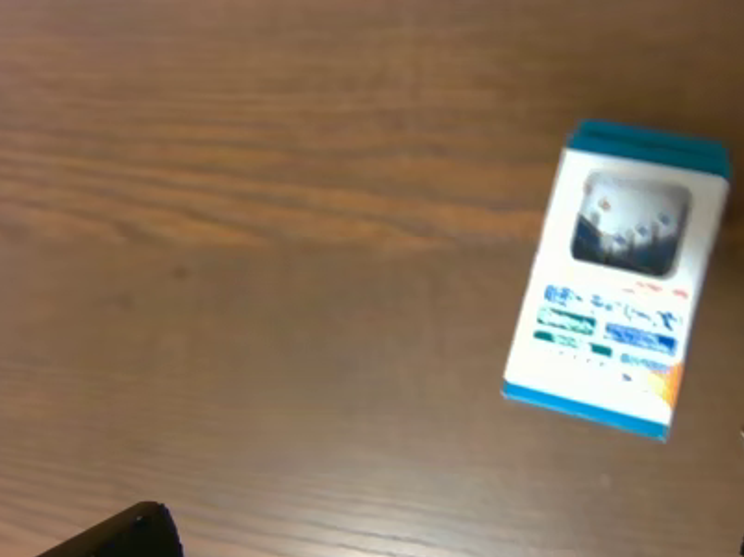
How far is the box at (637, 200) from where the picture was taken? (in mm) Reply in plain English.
Seen from the camera, the box at (637, 200) lies at a depth of 280 millimetres.

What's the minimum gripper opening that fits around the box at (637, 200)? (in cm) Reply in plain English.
For the box at (637, 200), the width is 7.5 centimetres.

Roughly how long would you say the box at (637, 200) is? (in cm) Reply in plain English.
In the real world, the longest dimension of the box at (637, 200) is about 14.3 centimetres.

